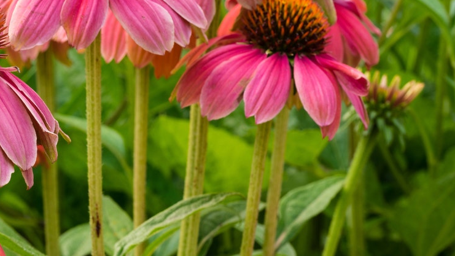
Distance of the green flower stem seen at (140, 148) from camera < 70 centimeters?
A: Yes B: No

A

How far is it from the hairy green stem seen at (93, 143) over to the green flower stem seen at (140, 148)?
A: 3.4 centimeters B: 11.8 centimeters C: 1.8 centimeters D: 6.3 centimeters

D

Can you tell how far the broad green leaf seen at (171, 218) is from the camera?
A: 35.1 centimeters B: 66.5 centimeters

A

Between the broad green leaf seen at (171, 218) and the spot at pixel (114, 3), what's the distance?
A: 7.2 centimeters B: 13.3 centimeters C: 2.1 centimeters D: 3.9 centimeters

A

